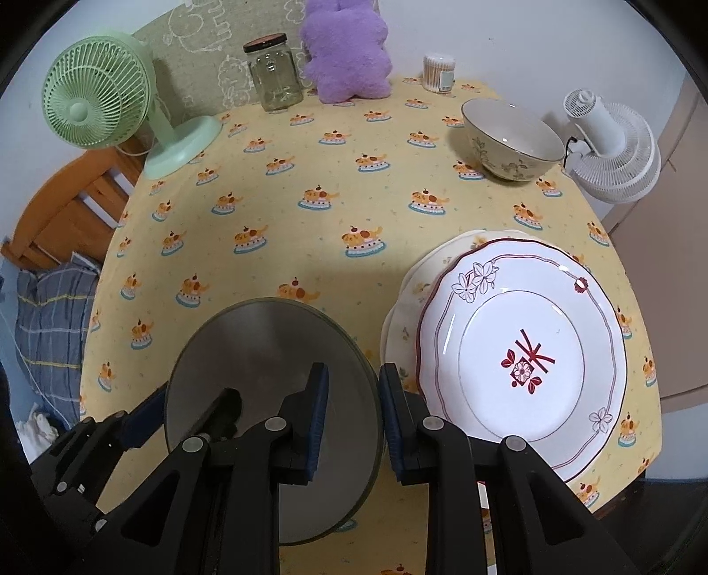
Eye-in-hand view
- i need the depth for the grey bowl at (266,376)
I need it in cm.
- 14.5 cm
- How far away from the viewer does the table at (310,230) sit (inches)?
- 10.1 in
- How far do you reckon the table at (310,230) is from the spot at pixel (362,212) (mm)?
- 55 mm
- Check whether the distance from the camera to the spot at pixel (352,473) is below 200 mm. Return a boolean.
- True
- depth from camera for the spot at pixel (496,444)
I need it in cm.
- 6.8 cm
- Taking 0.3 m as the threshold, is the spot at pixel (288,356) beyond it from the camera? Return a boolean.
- False
